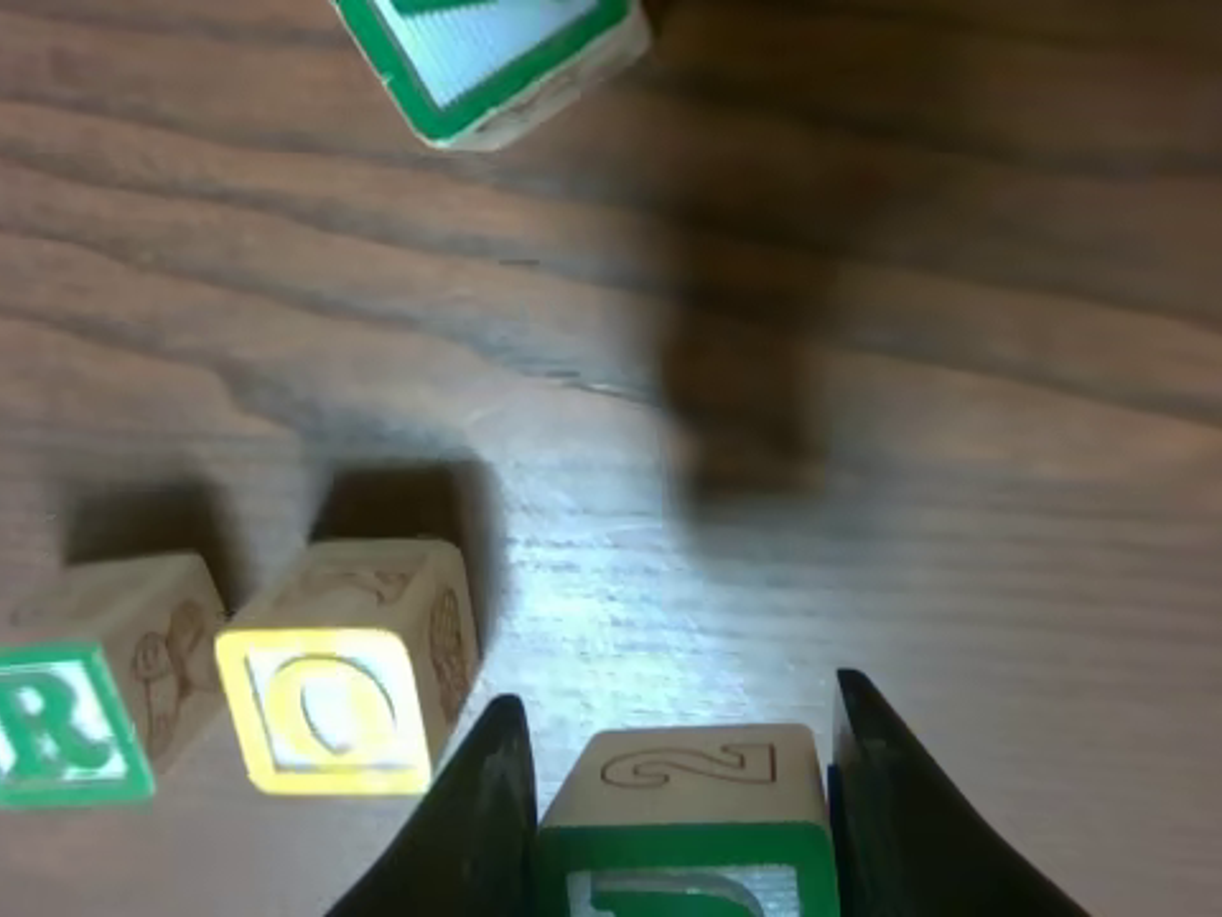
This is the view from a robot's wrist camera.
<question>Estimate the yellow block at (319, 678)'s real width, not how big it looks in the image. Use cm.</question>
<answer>Around 2.9 centimetres across.</answer>
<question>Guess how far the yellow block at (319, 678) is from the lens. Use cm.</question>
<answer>It's roughly 12.4 centimetres from the lens.</answer>
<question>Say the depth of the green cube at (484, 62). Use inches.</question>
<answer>The camera is 3.7 inches from the green cube at (484, 62).</answer>
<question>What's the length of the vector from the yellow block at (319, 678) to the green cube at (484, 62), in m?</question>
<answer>I'd say 0.089 metres.</answer>
